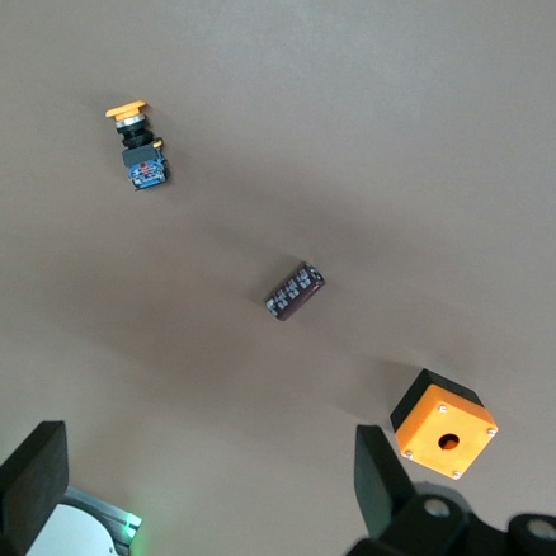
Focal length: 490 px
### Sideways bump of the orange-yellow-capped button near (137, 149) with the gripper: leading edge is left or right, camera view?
left

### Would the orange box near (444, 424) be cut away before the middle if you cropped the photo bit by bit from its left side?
no

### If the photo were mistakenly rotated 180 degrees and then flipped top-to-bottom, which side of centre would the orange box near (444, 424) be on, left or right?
left

